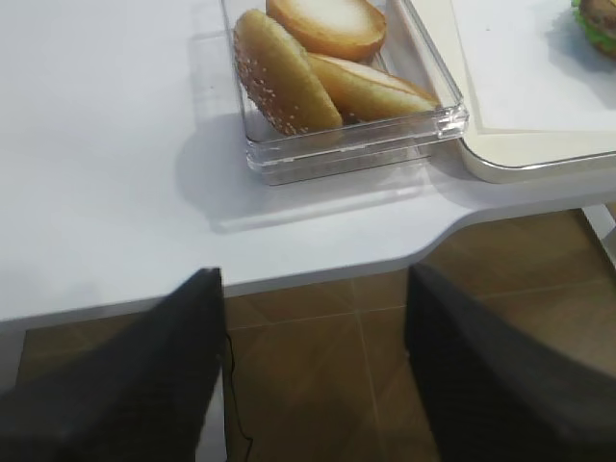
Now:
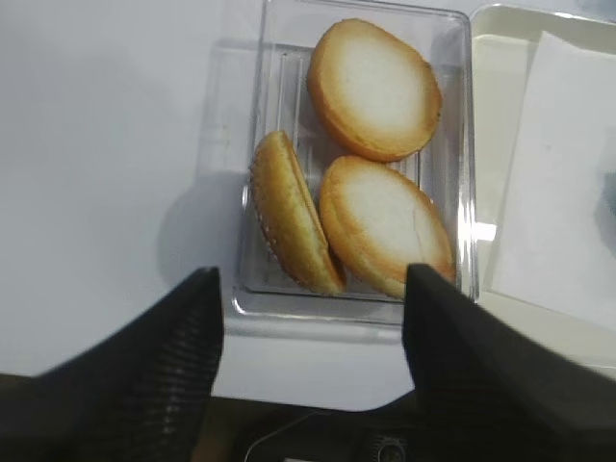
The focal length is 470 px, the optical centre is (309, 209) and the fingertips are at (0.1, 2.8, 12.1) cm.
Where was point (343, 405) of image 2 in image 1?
[387, 256]
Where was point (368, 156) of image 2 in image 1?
[333, 50]
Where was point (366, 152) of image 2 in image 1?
[330, 46]
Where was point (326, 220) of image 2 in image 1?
[317, 69]
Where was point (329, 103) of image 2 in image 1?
[288, 15]
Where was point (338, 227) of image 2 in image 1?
[331, 69]
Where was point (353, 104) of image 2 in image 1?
[309, 15]
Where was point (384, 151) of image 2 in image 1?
[345, 42]
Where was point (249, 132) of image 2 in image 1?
[234, 85]
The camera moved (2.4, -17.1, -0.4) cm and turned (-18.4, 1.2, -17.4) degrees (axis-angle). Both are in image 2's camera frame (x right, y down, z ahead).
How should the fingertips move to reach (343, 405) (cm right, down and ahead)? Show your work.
Match in image 1: (387, 256)
Lens distortion: small
With the camera's turn undone = (387, 256) rotated by (18.4, -1.2, 17.4) degrees = (383, 126)
Shift in y = 126 - 405 = -279 px
Pixels from centre = 126 - 209 = -83 px
Depth = (focal length * move down - pixels from centre * move ahead) / shift = (470 * (-17.1) - (-83) * (-0.4)) / (-279) = (-8037 - 33.2) / (-279) = -8070.2 / (-279) = 28.9 cm
Right of the camera = (x - centre x) * depth / focal length = (343 - 309) * 28.9 / 470 = 2.1 cm
Down from the camera = (y - centre y) * depth / focal length = (405 - 209) * 28.9 / 470 = 12.1 cm
Offset = (right, down, depth) - fingertips = (2.1, 12.1, 28.9) - (0.1, 2.8, 12.1) = (2.0, 9.3, 16.8) cm
Between the fingers? no
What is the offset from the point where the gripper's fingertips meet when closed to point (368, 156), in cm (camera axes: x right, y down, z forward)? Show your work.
Match in image 1: (333, 50)
Lens distortion: small
With the camera's turn undone = (333, 50) rotated by (18.4, -1.2, 17.4) degrees = (407, -126)
Shift in y = -126 - 156 = -282 px
Pixels from centre = -126 - 209 = -335 px
Depth = (focal length * move down - pixels from centre * move ahead) / shift = (470 * (-17.1) - (-335) * (-0.4)) / (-282) = (-8037 - 134) / (-282) = -8171 / (-282) = 29.0 cm
Right of the camera = (x - centre x) * depth / focal length = (368 - 309) * 29.0 / 470 = 3.6 cm
Down from the camera = (y - centre y) * depth / focal length = (156 - 209) * 29.0 / 470 = -3.3 cm
Offset = (right, down, depth) - fingertips = (3.6, -3.3, 29.0) - (0.1, 2.8, 12.1) = (3.5, -6.1, 16.9) cm
Between the fingers? no
